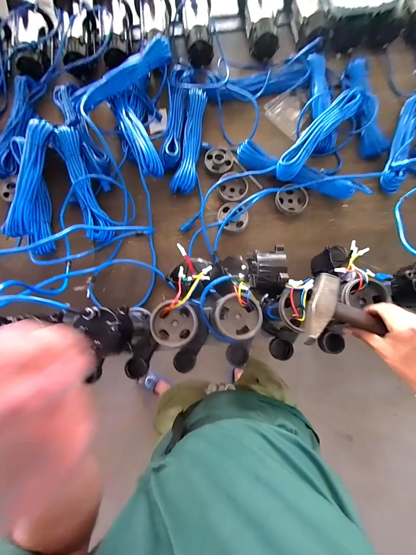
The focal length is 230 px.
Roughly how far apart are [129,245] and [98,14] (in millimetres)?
818

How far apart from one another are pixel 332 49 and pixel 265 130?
435 mm

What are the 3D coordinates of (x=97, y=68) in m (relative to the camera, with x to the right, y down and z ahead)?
(-0.377, -0.714, 0.788)

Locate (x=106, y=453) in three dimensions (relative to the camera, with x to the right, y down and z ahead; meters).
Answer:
(-0.469, 0.817, 1.067)

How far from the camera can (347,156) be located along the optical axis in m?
0.752

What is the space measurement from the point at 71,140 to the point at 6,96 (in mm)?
382

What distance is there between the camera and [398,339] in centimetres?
32.8

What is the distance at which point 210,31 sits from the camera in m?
0.758

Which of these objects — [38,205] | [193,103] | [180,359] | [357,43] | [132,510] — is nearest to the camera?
[132,510]

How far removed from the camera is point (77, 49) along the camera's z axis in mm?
745

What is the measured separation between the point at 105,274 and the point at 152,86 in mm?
684

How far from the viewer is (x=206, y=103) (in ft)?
2.491

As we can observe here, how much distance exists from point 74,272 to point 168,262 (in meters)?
0.248

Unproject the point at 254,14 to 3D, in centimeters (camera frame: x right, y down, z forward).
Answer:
(15.7, -88.5, 77.7)

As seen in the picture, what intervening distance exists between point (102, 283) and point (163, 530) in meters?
0.551

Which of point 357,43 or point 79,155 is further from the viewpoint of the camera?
point 357,43

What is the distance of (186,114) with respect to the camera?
0.743m

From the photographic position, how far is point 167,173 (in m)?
0.701

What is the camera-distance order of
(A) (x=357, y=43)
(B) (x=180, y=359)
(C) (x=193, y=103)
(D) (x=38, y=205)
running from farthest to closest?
1. (A) (x=357, y=43)
2. (C) (x=193, y=103)
3. (D) (x=38, y=205)
4. (B) (x=180, y=359)

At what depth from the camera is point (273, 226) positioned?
2.337ft

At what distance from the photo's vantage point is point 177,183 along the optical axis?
67.5 cm

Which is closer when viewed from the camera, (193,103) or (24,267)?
(24,267)
